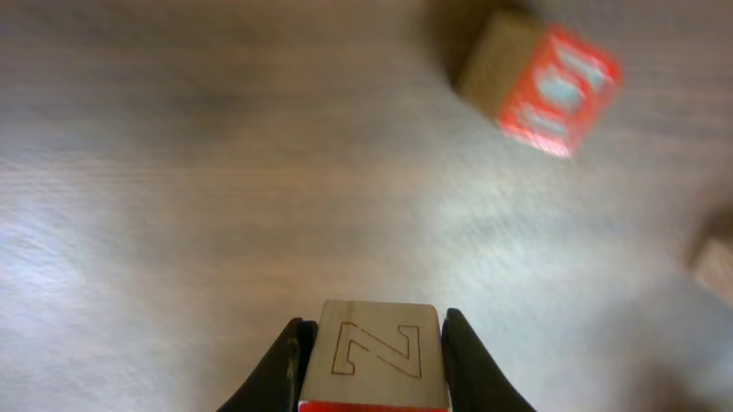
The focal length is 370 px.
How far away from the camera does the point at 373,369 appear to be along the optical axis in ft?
0.256

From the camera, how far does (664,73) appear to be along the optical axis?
0.480 ft

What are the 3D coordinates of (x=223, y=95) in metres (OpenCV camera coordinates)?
(-0.046, -0.036, 0.120)

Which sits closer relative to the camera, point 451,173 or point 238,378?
point 451,173

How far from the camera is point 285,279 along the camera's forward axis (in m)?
0.167

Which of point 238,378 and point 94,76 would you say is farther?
point 238,378

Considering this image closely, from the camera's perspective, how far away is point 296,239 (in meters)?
0.156

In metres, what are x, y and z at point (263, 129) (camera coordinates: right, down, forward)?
(-0.036, -0.027, 0.129)

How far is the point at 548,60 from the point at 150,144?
12.6 centimetres

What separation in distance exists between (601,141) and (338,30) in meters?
0.121

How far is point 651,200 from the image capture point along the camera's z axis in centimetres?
18.4

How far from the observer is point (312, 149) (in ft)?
0.446

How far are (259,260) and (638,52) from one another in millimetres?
171

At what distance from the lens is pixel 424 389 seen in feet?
0.243

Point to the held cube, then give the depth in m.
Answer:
(371,350), 0.082 m

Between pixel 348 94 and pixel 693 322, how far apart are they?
0.292 meters

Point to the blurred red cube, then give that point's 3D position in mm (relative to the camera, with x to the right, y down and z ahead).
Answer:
(554, 85), at (54, -35, 107)

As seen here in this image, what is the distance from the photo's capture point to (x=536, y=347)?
0.236m

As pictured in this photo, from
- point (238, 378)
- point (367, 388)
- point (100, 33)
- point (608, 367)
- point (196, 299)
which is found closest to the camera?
point (367, 388)
